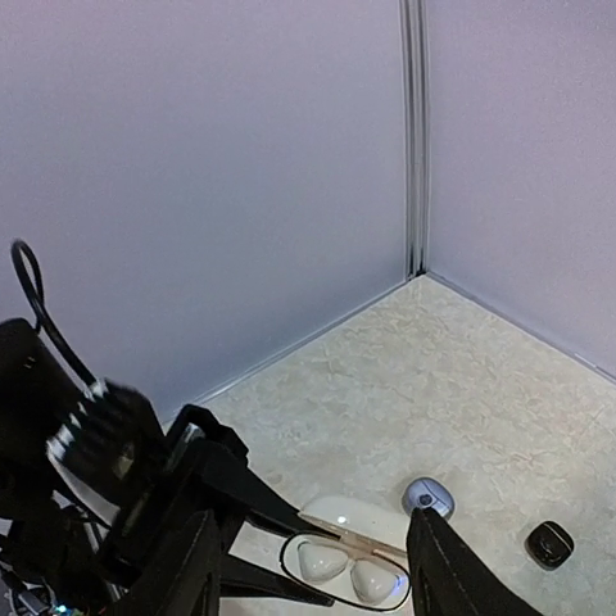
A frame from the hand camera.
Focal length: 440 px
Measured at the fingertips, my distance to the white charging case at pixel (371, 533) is 0.06 meters.
